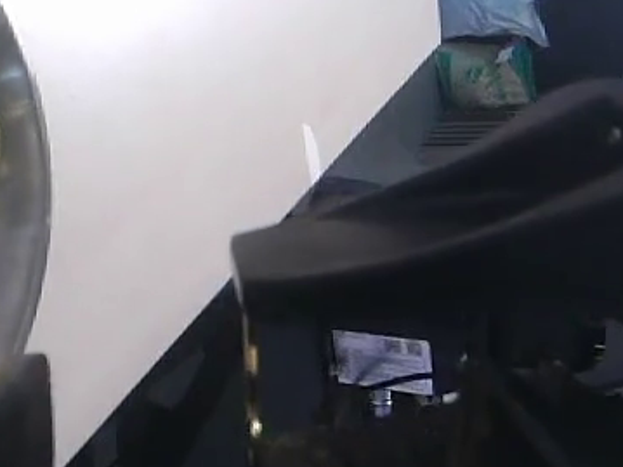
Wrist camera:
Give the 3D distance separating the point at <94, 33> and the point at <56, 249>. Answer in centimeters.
9.0cm
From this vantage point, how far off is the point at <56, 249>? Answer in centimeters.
32.8cm
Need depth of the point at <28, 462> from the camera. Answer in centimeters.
10.5cm
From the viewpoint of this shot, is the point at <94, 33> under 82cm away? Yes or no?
yes
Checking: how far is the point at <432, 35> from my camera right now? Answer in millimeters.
867mm
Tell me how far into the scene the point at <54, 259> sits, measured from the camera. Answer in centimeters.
32.8cm
